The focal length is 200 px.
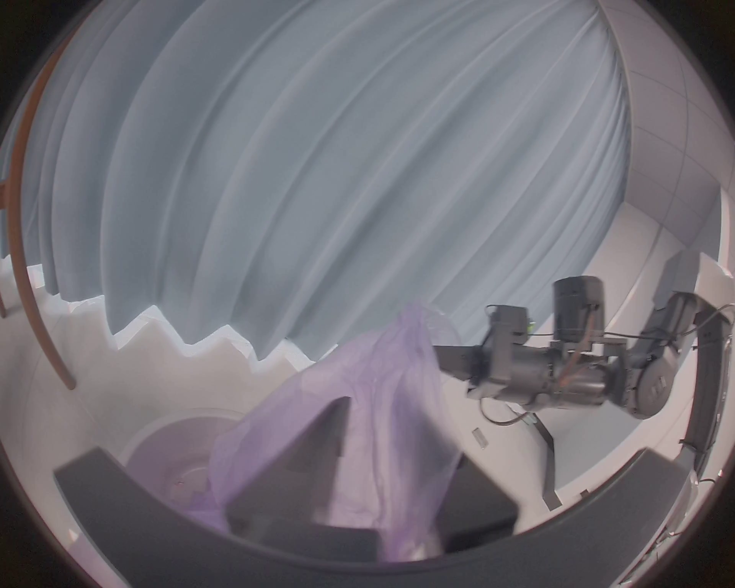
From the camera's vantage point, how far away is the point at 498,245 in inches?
24.47

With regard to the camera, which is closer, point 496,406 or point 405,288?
point 405,288

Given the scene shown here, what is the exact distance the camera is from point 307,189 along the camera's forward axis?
0.34 m

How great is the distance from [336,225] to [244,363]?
17.23 inches

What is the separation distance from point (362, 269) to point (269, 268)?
0.21 meters

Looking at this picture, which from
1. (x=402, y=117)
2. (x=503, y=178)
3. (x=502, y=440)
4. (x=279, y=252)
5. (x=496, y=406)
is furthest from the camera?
(x=496, y=406)

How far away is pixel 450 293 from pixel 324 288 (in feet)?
1.49

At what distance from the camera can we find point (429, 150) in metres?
0.37

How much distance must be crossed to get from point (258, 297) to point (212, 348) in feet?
0.71

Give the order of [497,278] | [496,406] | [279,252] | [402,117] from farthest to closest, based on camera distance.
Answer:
1. [496,406]
2. [497,278]
3. [279,252]
4. [402,117]

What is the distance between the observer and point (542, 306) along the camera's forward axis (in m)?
1.22

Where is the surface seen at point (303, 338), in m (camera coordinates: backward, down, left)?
(-0.552, 0.130, 0.184)

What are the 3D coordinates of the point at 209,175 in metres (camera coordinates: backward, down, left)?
(-0.226, -0.181, 0.240)

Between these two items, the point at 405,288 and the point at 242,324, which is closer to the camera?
the point at 242,324

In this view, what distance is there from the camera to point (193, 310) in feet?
1.07

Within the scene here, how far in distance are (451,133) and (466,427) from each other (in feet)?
3.89

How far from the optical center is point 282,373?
0.53m

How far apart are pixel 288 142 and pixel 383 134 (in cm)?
16.2

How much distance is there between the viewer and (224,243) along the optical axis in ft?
0.98

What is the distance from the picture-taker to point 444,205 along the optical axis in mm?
403

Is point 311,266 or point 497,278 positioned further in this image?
point 497,278

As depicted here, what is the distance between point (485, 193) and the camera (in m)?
0.49

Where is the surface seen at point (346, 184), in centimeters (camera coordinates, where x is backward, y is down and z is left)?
(-32.1, -19.2, 3.5)
